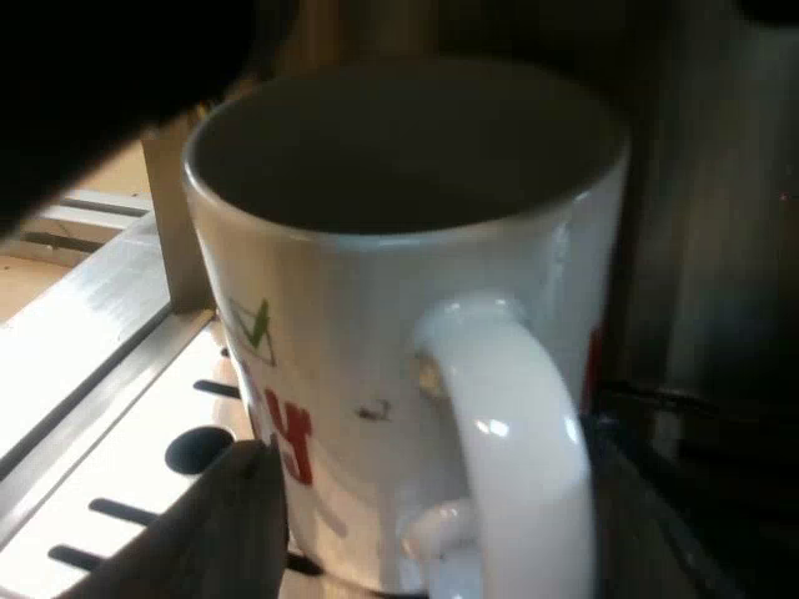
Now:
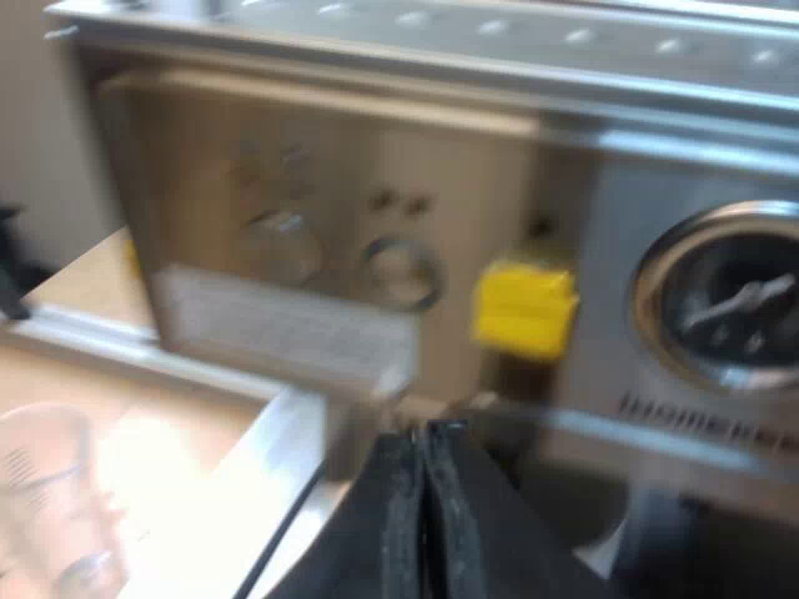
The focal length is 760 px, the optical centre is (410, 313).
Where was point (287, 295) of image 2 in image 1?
out of view
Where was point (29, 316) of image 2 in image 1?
out of view
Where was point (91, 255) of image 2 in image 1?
out of view
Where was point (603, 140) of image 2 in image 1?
out of view
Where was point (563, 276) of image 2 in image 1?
out of view
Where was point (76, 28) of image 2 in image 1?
out of view
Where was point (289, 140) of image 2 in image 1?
out of view
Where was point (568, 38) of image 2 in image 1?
out of view
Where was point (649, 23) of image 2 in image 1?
out of view
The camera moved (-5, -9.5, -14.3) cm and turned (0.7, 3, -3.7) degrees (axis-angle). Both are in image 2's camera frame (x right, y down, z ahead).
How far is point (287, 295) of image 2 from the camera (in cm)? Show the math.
Match in image 1: out of view, so can't triangulate
Depth ≈ 19.7 cm
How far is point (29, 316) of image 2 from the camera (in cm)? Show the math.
Match in image 1: out of view, so can't triangulate
Depth ≈ 57.5 cm
